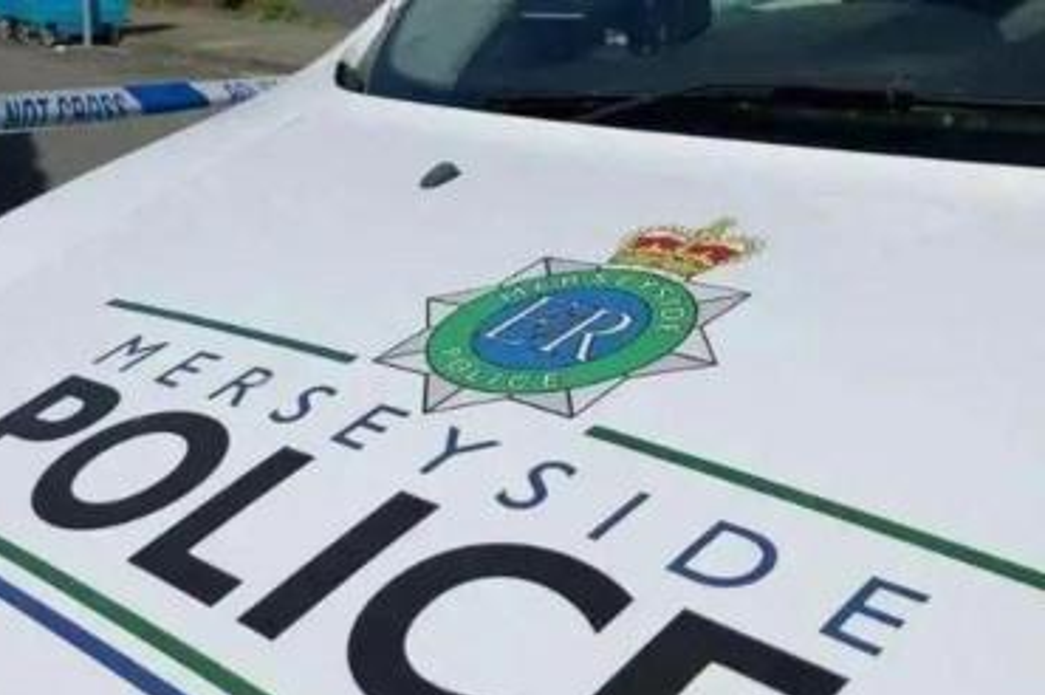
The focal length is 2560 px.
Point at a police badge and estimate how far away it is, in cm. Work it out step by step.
Pixel: (577, 323)
Opposite edges: (377, 360), (761, 247)
Size in pixels = √((761 - 377)² + (360 - 247)²) = 400 px
Actual size ≈ 27.0 cm
Depth = focal length × actual size / size in pixels = 2560 × 27.0 / 400 = 172.8 cm
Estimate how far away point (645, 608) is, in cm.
146.7
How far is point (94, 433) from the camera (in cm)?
178.8
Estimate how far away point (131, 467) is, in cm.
173.1
